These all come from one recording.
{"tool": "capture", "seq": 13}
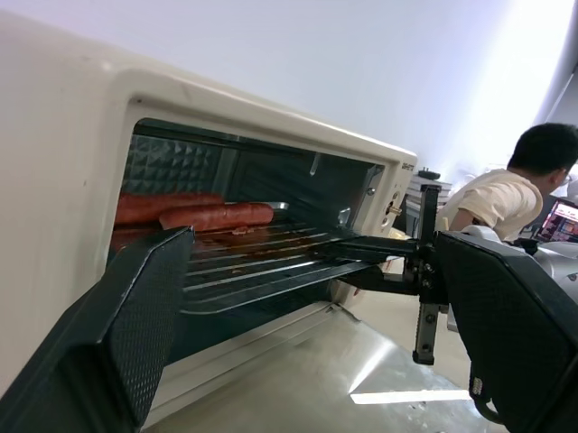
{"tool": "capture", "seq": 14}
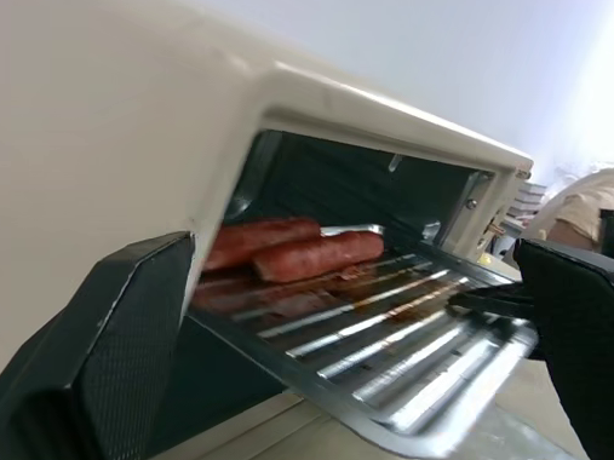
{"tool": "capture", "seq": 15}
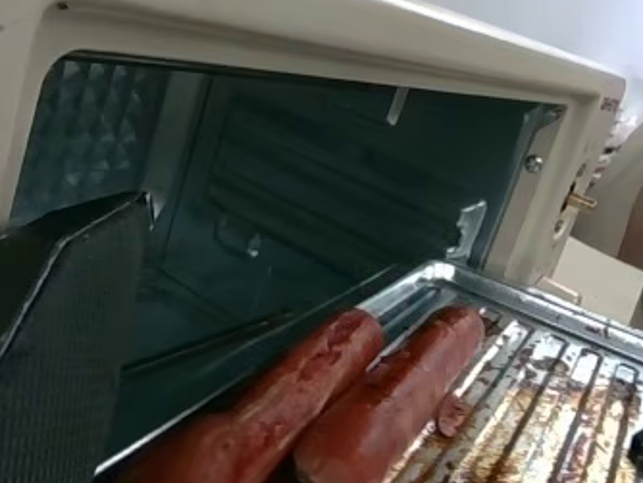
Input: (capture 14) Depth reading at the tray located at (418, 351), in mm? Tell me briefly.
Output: Roughly 211mm from the viewpoint.
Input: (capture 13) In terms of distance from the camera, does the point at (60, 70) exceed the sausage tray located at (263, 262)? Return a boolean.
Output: False
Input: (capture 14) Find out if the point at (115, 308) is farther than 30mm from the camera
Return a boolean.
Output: True
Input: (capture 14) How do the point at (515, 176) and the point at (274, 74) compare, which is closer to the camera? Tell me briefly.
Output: The nearer one is the point at (274, 74).
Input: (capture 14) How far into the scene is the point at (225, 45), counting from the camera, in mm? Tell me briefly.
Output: Somewhere near 125mm.
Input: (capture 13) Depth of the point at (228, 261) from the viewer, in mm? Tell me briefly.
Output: It's roughly 235mm from the lens.
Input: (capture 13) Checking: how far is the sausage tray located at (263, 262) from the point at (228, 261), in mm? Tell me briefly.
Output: Somewhere around 26mm.
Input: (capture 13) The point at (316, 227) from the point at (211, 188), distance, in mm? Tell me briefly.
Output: My estimate is 165mm.
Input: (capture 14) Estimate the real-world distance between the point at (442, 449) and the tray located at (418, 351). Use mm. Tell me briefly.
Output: roughly 68mm
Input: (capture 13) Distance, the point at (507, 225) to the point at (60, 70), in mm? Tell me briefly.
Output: 1208mm or so.
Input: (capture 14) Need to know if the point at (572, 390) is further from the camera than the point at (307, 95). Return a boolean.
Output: False
